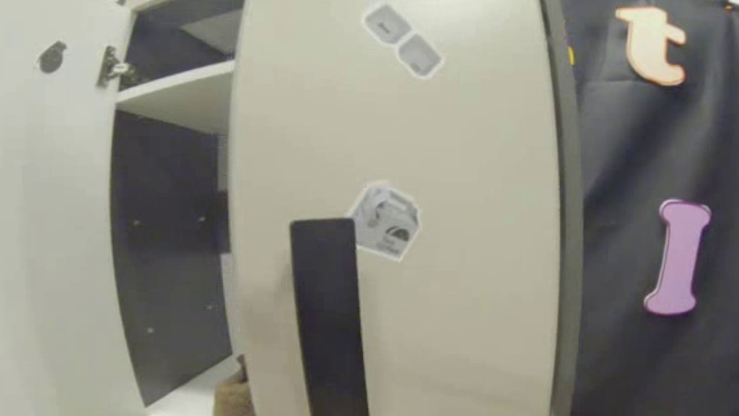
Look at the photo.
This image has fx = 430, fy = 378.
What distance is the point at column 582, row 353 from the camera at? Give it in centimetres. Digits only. 76.3
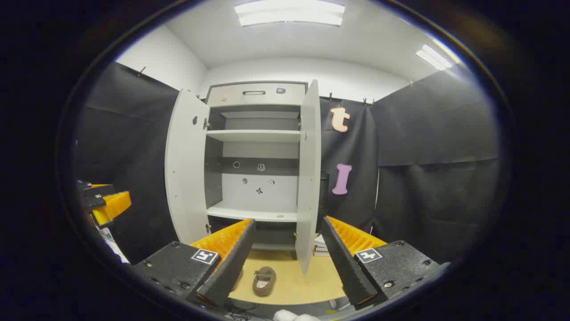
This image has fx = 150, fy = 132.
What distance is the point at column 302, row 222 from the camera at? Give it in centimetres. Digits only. 50.4
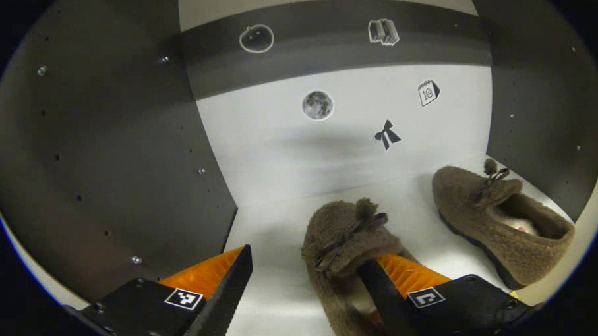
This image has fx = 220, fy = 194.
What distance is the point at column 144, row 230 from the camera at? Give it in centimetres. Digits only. 12.9
